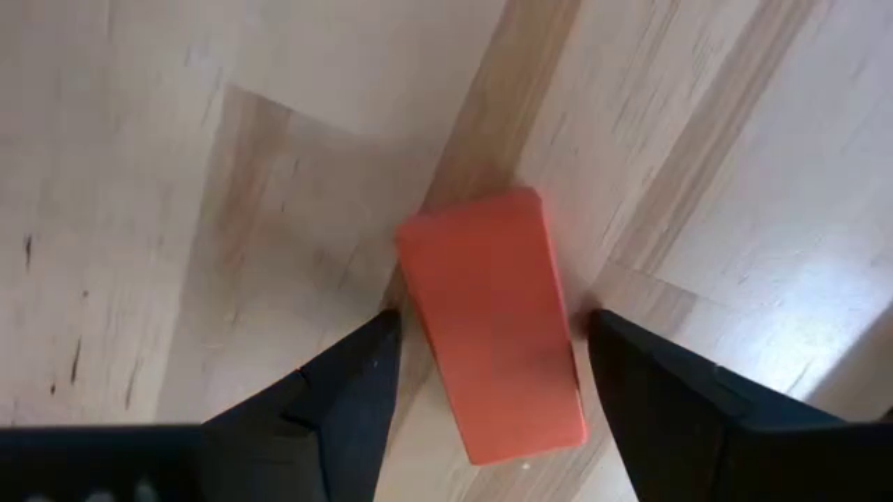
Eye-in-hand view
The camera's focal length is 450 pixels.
My fingers vs the red-orange block @ (x=491, y=324): how far apart, left to right?
Answer:
Left by 0.3cm
how far away is the red-orange block @ (x=491, y=324) from the camera in this shot
Answer:
9.2cm
